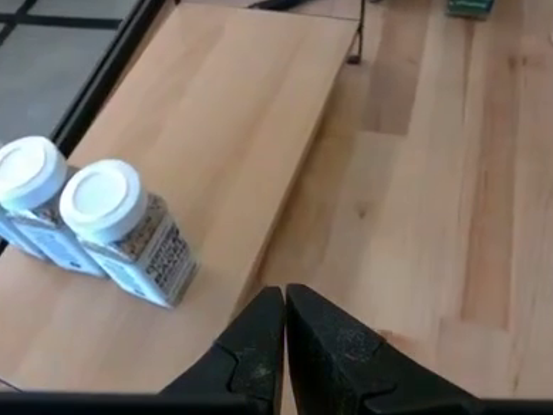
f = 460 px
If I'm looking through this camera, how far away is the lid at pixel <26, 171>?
10.1 in
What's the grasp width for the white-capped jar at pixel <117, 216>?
1.9 in
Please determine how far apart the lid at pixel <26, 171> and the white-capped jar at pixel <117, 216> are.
2.7 in
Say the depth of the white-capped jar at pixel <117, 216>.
9.0 in
